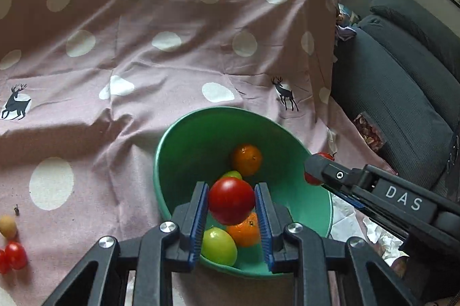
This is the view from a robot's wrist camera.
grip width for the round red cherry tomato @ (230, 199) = 0.027 m
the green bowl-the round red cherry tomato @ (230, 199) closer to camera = The round red cherry tomato
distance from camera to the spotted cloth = 0.293 m
